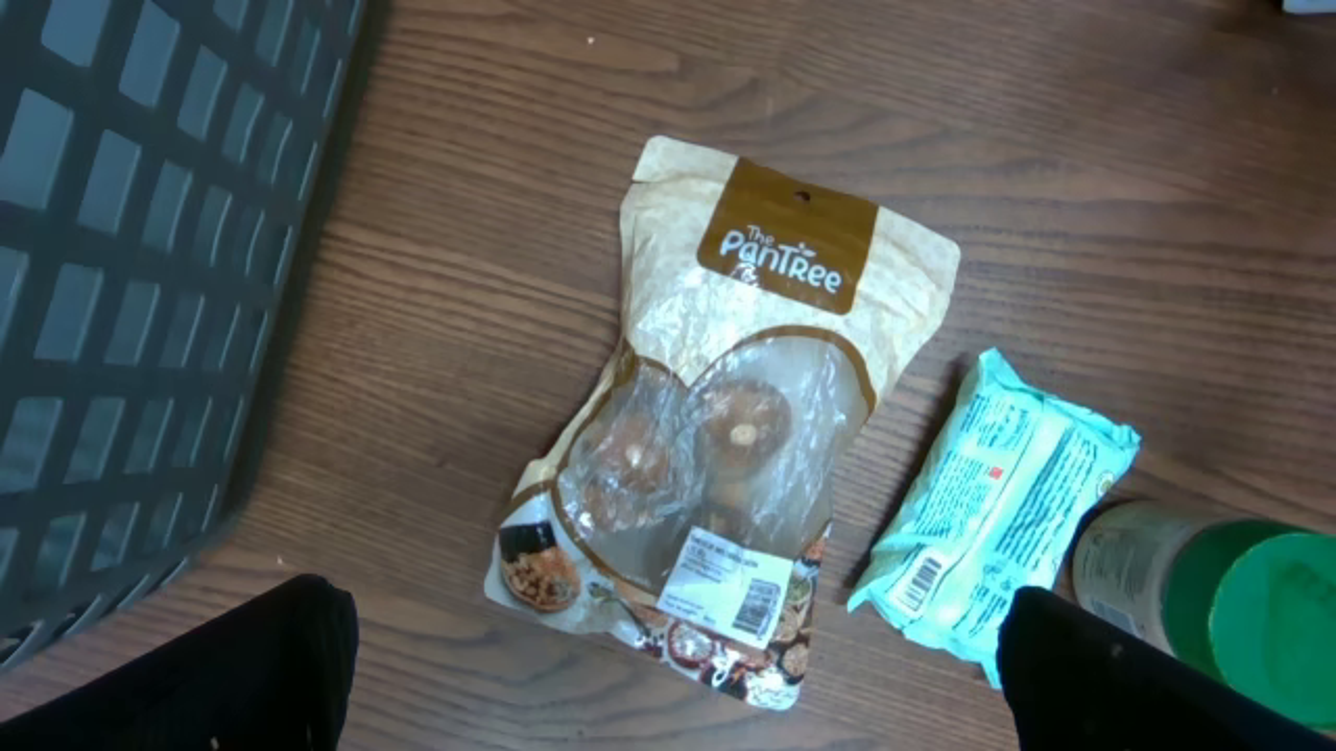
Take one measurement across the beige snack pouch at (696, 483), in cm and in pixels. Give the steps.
Real span ≈ 21.7 cm
Opposite edges: (634, 647), (811, 185)
Span in pixels = sqrt((811 - 634)^2 + (647 - 185)^2) = 495 px
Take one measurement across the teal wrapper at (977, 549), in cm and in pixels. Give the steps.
Real span ≈ 12.1 cm
Opposite edges: (925, 646), (1060, 399)
Span in pixels = sqrt((1060 - 925)^2 + (646 - 399)^2) = 281 px
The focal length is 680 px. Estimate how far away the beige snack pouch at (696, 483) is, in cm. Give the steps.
Distance = focal length * real span / span in pixels = 680 * 21.7 / 495 = 29.8 cm
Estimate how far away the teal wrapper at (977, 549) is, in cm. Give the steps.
Distance = focal length * real span / span in pixels = 680 * 12.1 / 281 = 29.3 cm
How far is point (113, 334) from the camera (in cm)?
19.2
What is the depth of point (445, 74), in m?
0.326
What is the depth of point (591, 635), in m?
0.311
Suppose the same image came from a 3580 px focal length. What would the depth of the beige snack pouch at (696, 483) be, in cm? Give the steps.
Distance = focal length * real span / span in pixels = 3580 * 21.7 / 495 = 156.9 cm
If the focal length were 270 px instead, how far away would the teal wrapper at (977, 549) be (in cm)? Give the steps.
Distance = focal length * real span / span in pixels = 270 * 12.1 / 281 = 11.6 cm
